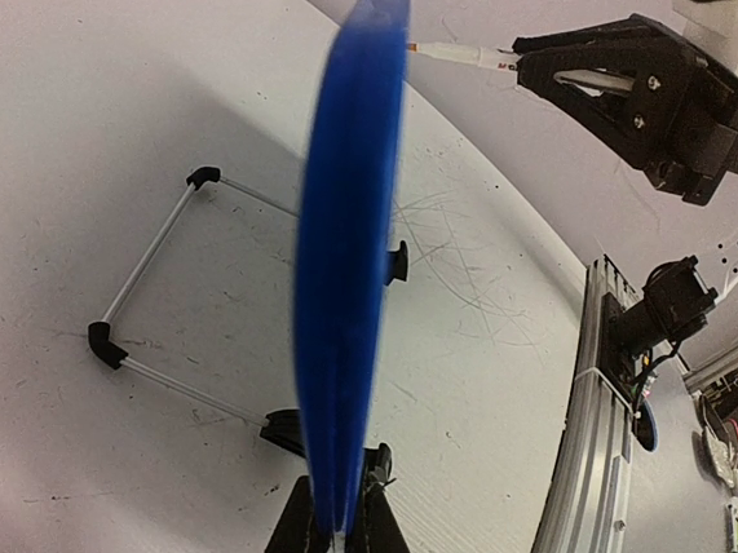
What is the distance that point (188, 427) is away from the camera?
19.6 cm

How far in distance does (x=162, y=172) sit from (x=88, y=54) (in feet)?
0.52

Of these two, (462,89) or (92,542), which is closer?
(92,542)

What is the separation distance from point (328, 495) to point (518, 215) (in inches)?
23.36

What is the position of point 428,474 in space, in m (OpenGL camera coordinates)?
(0.039, -0.127, -0.263)

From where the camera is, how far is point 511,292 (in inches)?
18.01

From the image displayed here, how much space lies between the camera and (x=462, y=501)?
0.27 metres

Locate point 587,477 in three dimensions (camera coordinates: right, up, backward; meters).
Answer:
(0.200, -0.182, -0.339)

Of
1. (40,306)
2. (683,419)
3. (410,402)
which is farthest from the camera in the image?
(683,419)

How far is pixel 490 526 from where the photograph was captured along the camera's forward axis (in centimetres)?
26.5

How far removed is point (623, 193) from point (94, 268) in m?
0.70

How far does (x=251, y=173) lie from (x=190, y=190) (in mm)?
59

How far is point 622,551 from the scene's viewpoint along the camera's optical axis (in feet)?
1.03

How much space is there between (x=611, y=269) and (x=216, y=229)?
0.64 m

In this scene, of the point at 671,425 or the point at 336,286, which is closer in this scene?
the point at 336,286

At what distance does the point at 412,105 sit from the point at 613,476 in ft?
1.79

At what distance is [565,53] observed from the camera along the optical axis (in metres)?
0.16

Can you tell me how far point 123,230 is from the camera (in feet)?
0.77

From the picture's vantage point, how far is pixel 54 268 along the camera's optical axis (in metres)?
0.19

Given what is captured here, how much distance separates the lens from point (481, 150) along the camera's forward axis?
68.0cm

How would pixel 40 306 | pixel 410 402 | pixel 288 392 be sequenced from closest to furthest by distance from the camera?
pixel 40 306
pixel 288 392
pixel 410 402

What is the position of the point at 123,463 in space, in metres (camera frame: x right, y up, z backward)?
(-0.110, -0.086, -0.166)

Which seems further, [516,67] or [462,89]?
[462,89]
